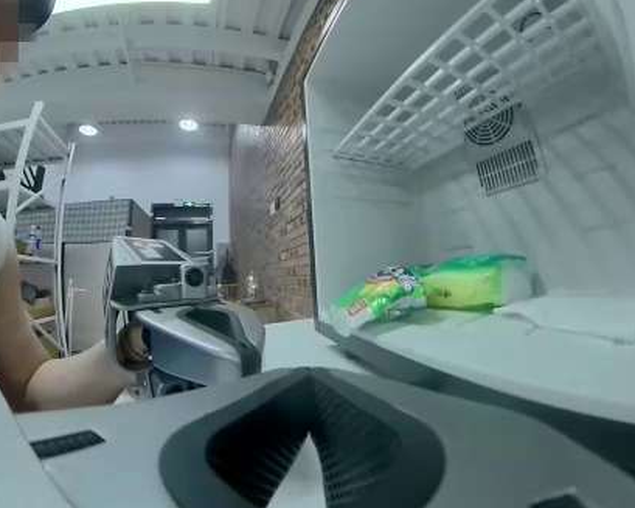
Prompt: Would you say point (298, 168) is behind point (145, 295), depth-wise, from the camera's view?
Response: Yep

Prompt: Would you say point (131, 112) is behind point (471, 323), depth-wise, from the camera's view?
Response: Yep

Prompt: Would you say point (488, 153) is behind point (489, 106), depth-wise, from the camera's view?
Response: Yep

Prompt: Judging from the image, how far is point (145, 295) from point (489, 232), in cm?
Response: ~40 cm

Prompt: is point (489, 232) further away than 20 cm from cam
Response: Yep

